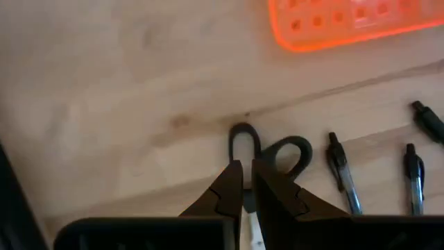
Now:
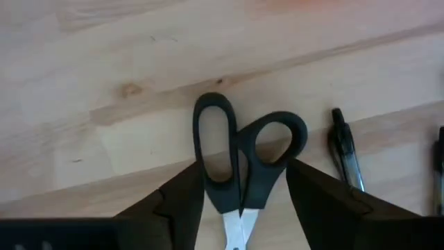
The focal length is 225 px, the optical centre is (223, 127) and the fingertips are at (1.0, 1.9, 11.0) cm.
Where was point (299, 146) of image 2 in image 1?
[306, 161]
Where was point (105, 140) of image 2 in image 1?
[160, 158]
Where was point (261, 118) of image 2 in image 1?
[279, 141]
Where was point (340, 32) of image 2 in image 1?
[333, 78]
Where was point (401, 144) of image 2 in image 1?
[380, 157]
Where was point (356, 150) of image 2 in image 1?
[347, 162]
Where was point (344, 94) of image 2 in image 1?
[337, 121]
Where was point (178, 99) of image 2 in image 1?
[216, 128]
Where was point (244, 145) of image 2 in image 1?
[268, 160]
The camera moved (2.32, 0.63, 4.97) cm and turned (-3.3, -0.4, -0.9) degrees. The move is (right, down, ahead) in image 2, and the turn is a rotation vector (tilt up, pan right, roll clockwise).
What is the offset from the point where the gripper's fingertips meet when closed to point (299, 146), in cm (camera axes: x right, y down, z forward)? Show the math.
Match in image 1: (306, 161)
Lens distortion: small
Corrected for the turn = (306, 161) rotated by (3.3, 0.4, 0.9) degrees = (307, 149)
Shift in x = 307 - 299 = 8 px, too small to triangulate
Estimated depth ≈ 12.7 cm
Right of the camera = (x - centre x) · depth / focal length = (299 - 223) · 12.7 / 225 = 4.3 cm
Down from the camera = (y - centre y) · depth / focal length = (146 - 127) · 12.7 / 225 = 1.1 cm
From the fingertips = (right, down, depth) - fingertips = (4.3, 1.1, 12.7) - (1.0, 1.9, 11.0) = (3.3, -0.8, 1.7) cm
Between the fingers? no
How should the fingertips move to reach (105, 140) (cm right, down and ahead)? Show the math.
Match in image 1: (160, 158)
Lens distortion: small
Corrected for the turn = (160, 158) rotated by (3.3, 0.4, 0.9) degrees = (162, 144)
Shift in x = 162 - 105 = 57 px
Pixels from centre = 162 - 223 = -61 px
Depth = (focal length · move right - pixels from centre · move ahead) / shift = (225 · 2.32 - (-61) · 4.97) / 57 = (522 - (-303.17)) / 57 = 825.17 / 57 = 14.5 cm
Right of the camera = (x - centre x) · depth / focal length = (105 - 223) · 14.5 / 225 = -7.6 cm
Down from the camera = (y - centre y) · depth / focal length = (140 - 127) · 14.5 / 225 = 0.8 cm
From the fingertips = (right, down, depth) - fingertips = (-7.6, 0.8, 14.5) - (1.0, 1.9, 11.0) = (-8.6, -1.1, 3.5) cm
Between the fingers? no
